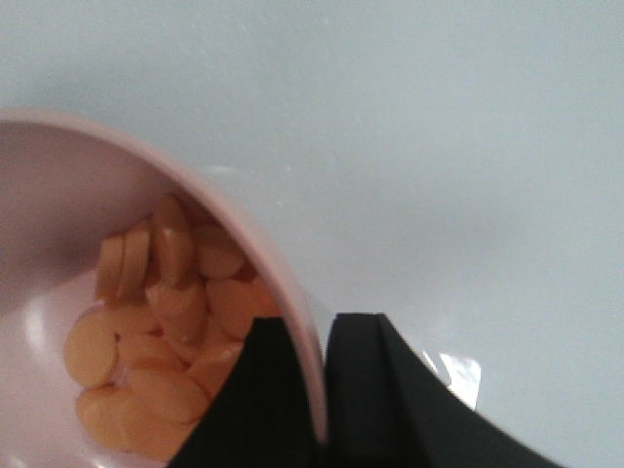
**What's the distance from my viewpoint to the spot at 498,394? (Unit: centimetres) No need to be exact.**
18 centimetres, roughly.

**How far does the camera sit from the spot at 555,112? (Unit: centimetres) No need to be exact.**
Approximately 17 centimetres.

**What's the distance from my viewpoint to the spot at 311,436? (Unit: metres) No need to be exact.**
Depth: 0.08 metres.

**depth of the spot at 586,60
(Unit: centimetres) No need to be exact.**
Close to 17 centimetres.

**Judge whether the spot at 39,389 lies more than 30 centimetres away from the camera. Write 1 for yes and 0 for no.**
0

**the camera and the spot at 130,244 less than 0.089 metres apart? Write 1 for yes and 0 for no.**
0

